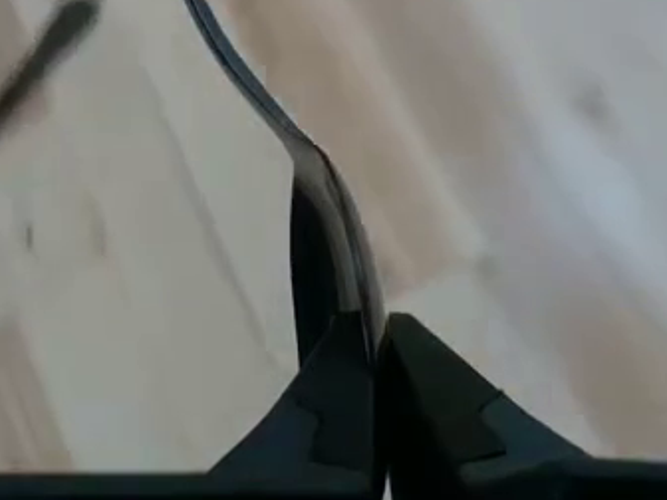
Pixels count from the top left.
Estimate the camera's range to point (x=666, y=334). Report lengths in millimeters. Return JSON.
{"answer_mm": 215}
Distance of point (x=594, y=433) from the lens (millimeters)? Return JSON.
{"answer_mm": 215}
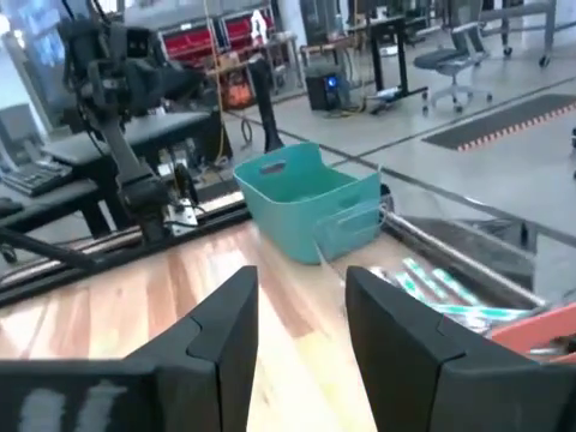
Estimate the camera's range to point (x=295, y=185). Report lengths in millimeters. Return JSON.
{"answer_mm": 819}
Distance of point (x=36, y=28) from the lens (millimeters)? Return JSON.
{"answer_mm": 1216}
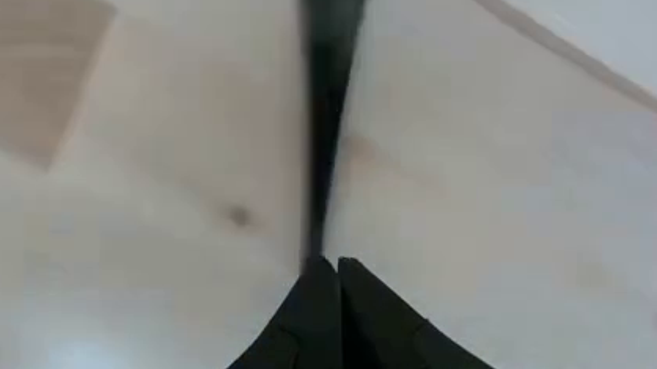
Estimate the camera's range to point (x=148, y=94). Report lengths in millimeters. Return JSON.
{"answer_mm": 118}
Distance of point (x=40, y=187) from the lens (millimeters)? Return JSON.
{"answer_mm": 123}
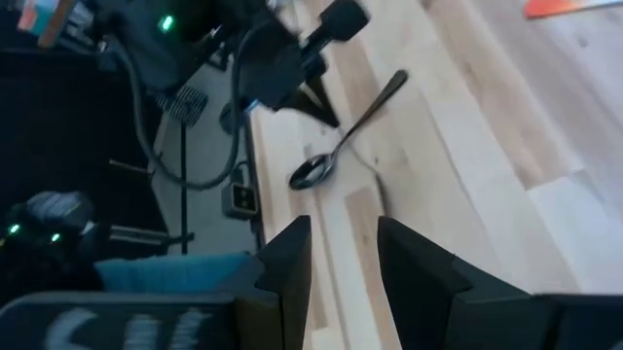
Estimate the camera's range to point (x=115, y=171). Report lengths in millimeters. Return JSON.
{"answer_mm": 2186}
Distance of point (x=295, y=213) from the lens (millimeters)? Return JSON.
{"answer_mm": 434}
